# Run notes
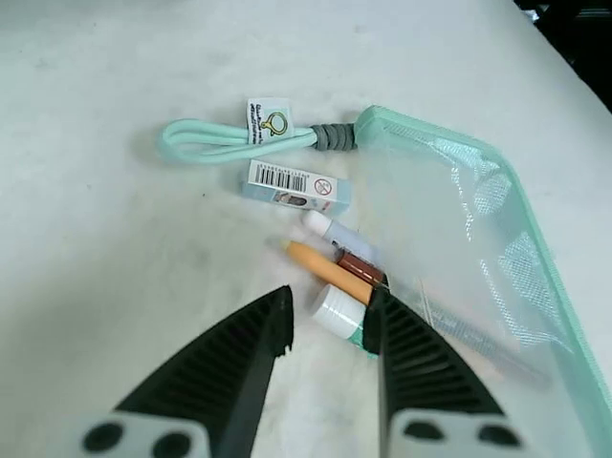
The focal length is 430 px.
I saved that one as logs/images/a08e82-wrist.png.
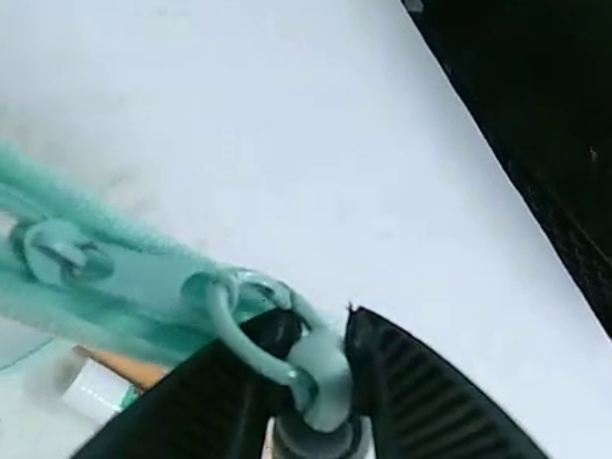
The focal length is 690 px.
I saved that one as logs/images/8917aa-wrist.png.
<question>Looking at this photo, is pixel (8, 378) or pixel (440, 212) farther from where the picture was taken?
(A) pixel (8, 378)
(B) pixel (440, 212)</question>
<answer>(B) pixel (440, 212)</answer>
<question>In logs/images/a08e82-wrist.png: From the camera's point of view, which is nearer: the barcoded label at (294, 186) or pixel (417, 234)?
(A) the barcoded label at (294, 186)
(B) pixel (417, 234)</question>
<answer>(A) the barcoded label at (294, 186)</answer>
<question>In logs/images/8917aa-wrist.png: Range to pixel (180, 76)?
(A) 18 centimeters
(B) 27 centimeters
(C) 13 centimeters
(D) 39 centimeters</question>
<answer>(D) 39 centimeters</answer>
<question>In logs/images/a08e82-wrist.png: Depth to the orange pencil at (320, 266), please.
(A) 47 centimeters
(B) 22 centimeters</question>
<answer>(B) 22 centimeters</answer>
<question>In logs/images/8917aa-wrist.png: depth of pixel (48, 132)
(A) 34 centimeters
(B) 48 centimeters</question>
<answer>(A) 34 centimeters</answer>
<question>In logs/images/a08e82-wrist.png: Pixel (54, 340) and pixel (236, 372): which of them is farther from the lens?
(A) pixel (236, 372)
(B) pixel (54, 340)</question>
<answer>(B) pixel (54, 340)</answer>
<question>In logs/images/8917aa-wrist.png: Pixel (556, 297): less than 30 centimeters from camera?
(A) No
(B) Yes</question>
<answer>(A) No</answer>
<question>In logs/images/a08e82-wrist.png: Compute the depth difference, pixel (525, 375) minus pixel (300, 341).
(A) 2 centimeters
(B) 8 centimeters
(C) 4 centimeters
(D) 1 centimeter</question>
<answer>(C) 4 centimeters</answer>
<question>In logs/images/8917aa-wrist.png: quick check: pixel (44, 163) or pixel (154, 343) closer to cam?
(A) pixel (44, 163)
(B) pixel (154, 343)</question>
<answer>(B) pixel (154, 343)</answer>
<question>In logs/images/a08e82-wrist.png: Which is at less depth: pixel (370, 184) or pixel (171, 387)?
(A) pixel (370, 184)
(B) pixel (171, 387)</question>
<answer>(B) pixel (171, 387)</answer>
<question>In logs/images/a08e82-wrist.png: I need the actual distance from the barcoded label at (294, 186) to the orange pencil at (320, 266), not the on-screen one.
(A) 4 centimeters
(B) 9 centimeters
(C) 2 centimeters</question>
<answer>(A) 4 centimeters</answer>
